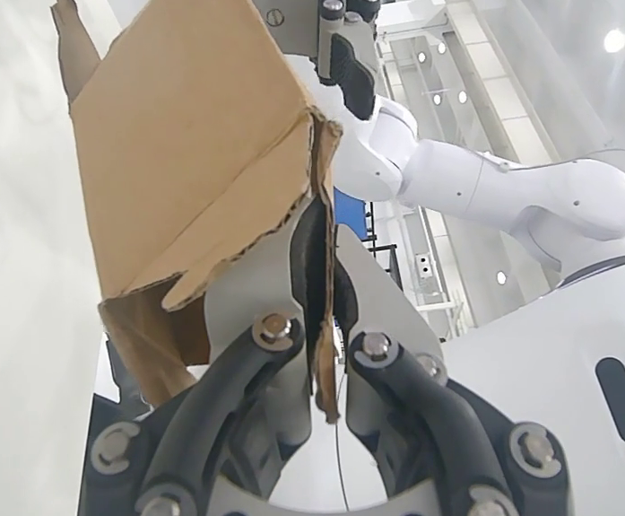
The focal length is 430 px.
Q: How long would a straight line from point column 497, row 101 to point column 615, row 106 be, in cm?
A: 142.8
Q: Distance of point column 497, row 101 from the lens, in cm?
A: 536.0
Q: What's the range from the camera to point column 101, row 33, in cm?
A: 45.9
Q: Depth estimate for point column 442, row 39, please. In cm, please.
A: 624.7
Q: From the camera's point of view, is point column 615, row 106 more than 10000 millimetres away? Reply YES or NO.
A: NO
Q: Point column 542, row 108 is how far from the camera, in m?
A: 5.166
